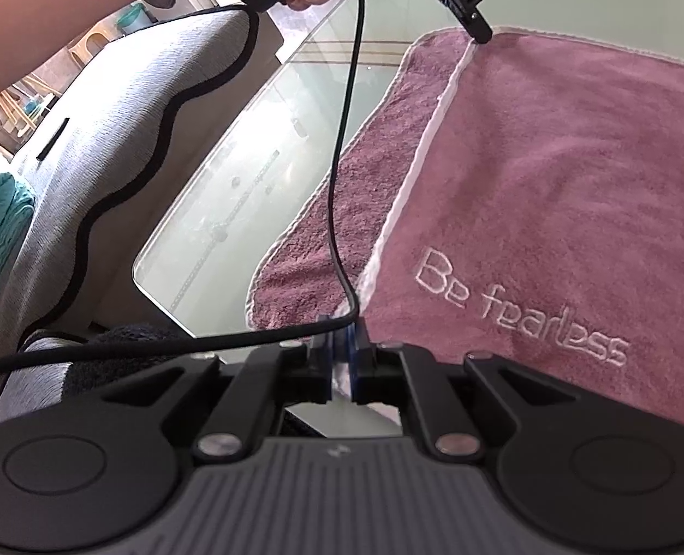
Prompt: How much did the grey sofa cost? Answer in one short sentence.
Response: I can't tell what the sofa cost from a photo.

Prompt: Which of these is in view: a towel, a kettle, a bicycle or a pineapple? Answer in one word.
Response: Towel

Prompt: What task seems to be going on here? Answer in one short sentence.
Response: A cloth seems to be being folded or spread out on a table.

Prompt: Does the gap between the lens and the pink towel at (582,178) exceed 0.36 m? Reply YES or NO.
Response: NO

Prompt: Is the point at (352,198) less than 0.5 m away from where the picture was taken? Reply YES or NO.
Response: YES

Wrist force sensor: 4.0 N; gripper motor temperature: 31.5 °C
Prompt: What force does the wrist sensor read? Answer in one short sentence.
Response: The wrist force sensor reads 4.0 N.

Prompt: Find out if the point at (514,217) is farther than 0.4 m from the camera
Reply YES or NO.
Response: NO

